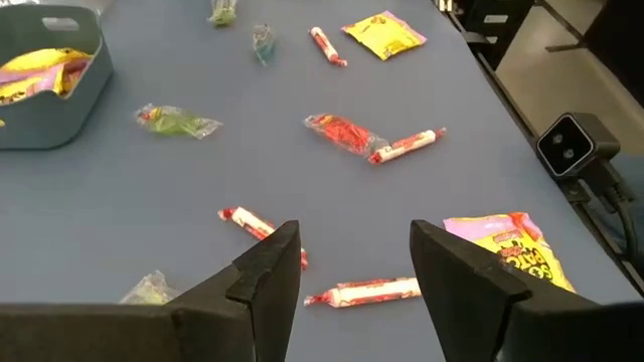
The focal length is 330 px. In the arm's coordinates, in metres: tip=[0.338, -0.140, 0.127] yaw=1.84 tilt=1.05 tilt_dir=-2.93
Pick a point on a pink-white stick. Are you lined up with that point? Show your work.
Pink-white stick: at (363, 295)
Going straight down, the gripper lands at: (323, 342)
Offset right in the image ~ 0.025 m
Offset up in the image ~ 0.028 m
Image right, in the arm's axes = (cos(yaw), sin(yaw)) = (cos(1.84), sin(1.84)) = (-0.266, 0.964)
Image up, in the arm's axes = (-sin(yaw), cos(yaw)) = (-0.964, -0.266)
Move = offset right * image right + offset up * image up = 0.025 * (-0.266, 0.964) + 0.028 * (-0.964, -0.266) = (-0.034, 0.017) m
Target = tip + move = (0.338, -0.140) + (-0.034, 0.017) = (0.304, -0.123) m
Distance to move = sqrt((-0.034)**2 + 0.017**2) = 0.038 m
Lined up (within 0.02 m)? 0.038 >= 0.02, so no
